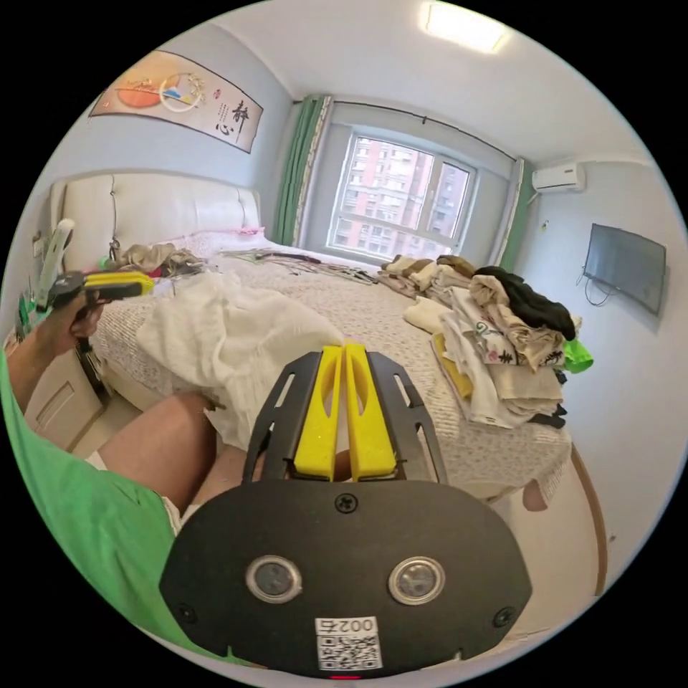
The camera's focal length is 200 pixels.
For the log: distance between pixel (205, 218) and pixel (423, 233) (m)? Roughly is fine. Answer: 3.11 meters
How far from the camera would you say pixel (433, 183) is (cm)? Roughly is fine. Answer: 243 centimeters
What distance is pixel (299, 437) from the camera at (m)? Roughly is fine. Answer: 0.07 meters
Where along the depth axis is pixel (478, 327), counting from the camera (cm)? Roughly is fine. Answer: 46 centimeters
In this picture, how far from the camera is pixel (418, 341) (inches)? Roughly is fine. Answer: 27 inches
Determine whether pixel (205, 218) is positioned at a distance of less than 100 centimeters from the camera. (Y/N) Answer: N
